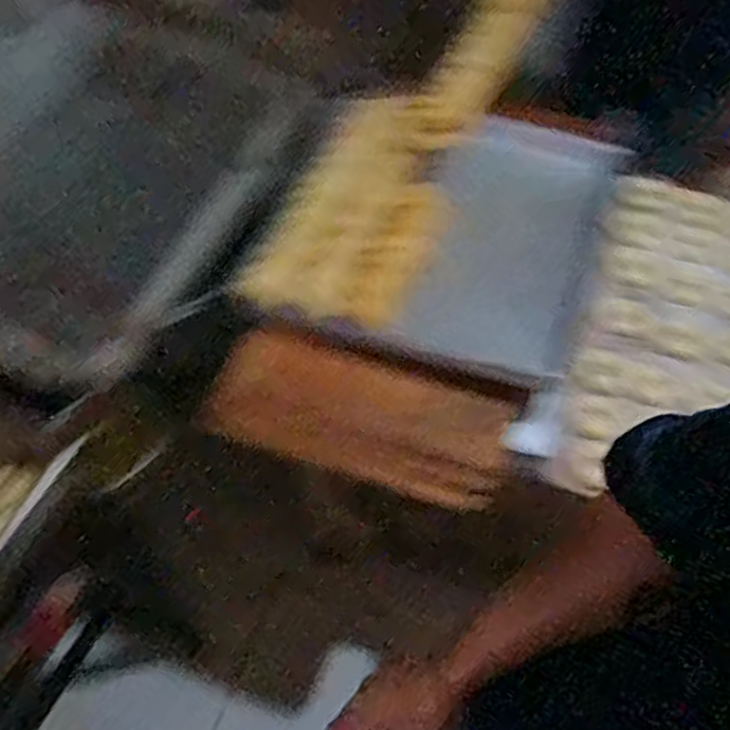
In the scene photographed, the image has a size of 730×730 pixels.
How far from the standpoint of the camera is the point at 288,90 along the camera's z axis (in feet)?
3.799

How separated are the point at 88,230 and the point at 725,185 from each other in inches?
45.83

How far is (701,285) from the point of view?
119.2 cm

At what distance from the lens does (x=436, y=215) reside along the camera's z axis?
3.984ft

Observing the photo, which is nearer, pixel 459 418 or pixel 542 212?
pixel 459 418

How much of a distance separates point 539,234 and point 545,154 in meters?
0.164

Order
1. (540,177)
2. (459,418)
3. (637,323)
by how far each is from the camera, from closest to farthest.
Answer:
1. (459,418)
2. (637,323)
3. (540,177)

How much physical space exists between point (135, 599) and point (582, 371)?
33.56 inches

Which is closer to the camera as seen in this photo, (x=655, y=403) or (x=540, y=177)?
(x=655, y=403)

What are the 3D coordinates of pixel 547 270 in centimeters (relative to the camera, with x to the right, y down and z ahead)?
(29.4, -15.3, 119.9)

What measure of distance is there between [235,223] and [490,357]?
1.519ft

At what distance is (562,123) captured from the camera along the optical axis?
1.455m

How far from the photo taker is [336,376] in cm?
105.6

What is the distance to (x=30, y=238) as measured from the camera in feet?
3.510

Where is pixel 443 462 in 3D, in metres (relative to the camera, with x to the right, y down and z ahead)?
(0.108, 0.135, 1.023)

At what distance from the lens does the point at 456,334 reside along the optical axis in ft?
3.997

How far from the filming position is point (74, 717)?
1.447m

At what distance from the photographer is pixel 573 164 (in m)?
1.277

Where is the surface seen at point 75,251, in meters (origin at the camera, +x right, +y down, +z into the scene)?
(-0.426, -0.167, 1.095)

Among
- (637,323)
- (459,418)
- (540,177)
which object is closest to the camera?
(459,418)

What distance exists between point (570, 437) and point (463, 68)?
67.4 cm

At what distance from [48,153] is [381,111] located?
0.517 m
